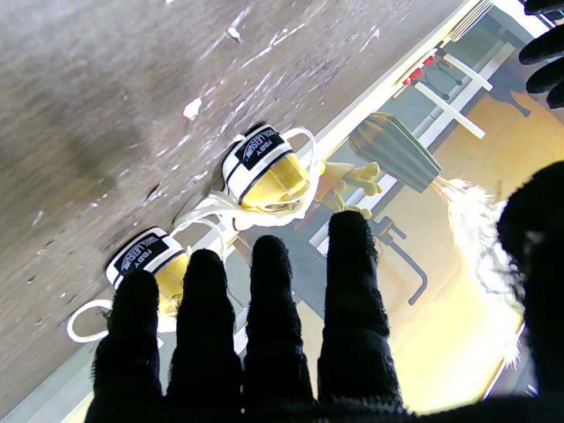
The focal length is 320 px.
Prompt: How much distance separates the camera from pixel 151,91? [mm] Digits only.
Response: 124

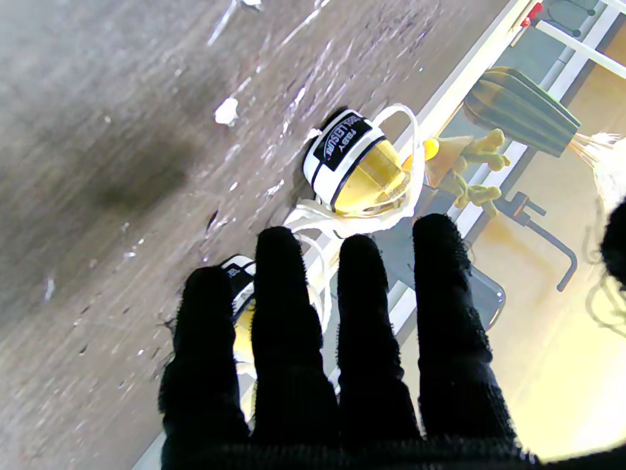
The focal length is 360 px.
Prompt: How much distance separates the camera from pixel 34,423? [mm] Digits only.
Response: 184

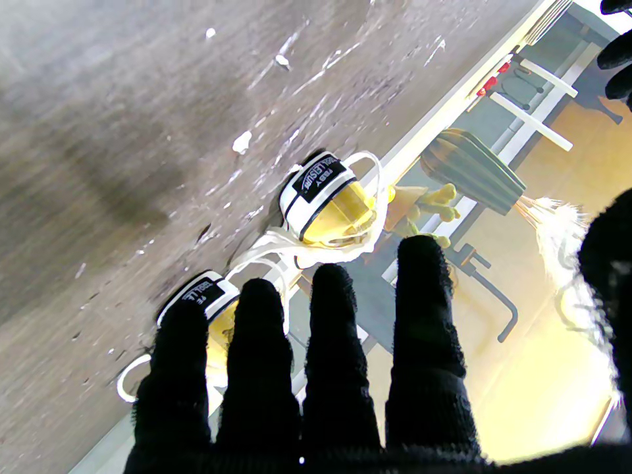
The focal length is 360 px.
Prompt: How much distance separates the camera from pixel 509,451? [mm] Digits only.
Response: 579

